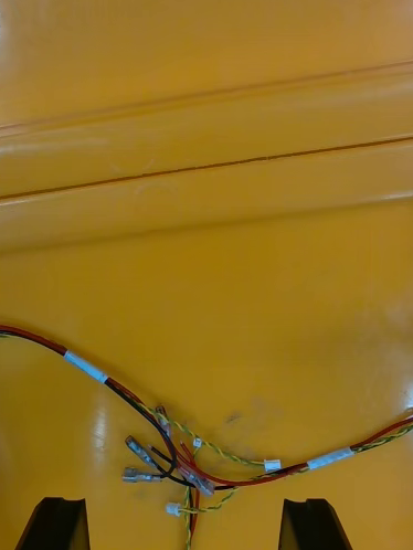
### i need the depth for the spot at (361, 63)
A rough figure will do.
7 inches

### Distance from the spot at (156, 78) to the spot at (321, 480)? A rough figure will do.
8 inches

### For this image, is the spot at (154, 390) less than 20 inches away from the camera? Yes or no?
yes

